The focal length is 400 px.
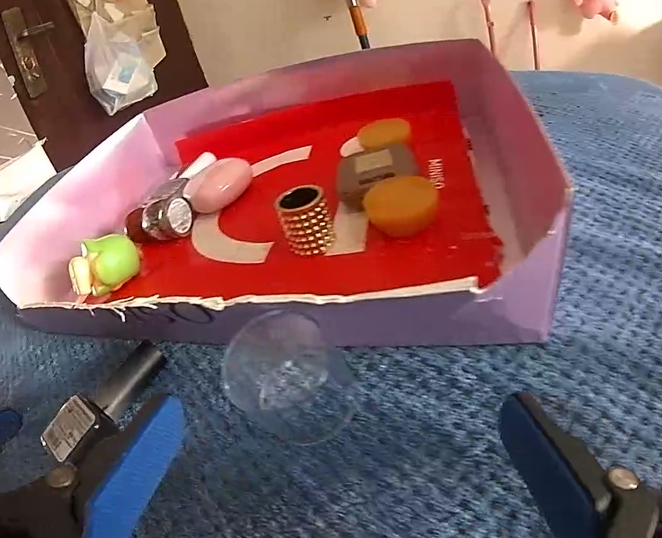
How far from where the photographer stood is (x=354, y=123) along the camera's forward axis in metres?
0.306

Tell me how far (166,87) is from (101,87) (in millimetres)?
388

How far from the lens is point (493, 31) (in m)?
1.033

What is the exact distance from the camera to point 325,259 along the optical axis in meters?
0.203

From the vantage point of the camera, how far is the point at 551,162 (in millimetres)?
107

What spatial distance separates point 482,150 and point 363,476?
211 millimetres

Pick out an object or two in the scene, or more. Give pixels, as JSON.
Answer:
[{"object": "clear cup", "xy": [289, 377]}]

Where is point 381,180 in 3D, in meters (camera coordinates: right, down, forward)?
(0.027, -0.048, 0.207)

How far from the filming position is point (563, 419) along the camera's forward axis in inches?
4.33

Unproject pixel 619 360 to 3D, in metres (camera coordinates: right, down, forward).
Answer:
(0.109, 0.034, 0.116)

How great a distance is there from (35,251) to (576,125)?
1.388 feet

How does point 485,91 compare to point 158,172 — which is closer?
point 485,91

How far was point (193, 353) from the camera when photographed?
0.583ft

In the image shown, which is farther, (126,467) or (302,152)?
(302,152)

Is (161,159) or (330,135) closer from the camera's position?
(330,135)

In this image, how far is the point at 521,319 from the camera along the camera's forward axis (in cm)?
12.5

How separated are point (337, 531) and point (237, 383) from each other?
58mm

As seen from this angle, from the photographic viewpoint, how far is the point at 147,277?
9.34 inches
